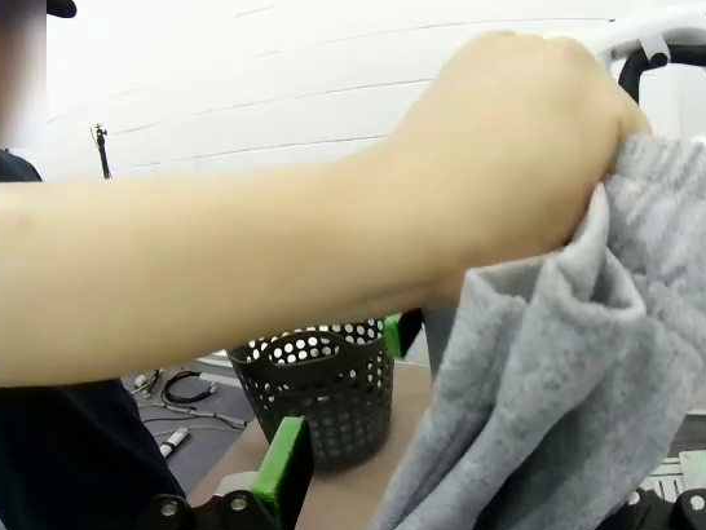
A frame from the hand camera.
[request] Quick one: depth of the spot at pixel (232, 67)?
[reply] 72.7 in
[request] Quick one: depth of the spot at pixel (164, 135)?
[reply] 81.4 in
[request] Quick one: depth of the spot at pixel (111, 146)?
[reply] 86.5 in
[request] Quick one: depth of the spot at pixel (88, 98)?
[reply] 84.3 in
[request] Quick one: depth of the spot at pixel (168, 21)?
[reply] 72.9 in
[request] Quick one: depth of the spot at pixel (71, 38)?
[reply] 80.5 in
